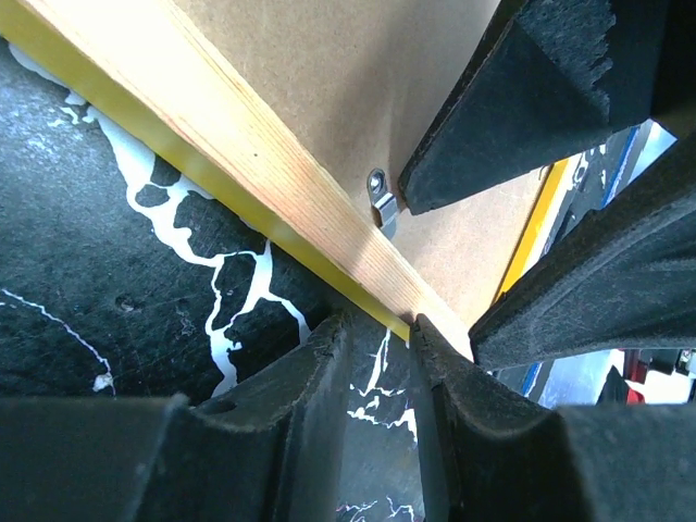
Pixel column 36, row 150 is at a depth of 7.8 centimetres.
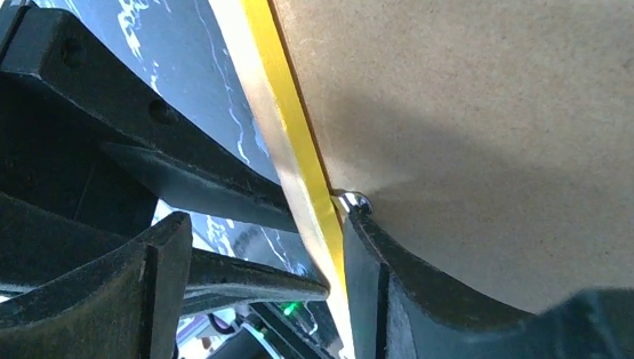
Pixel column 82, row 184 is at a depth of 15.6 centimetres.
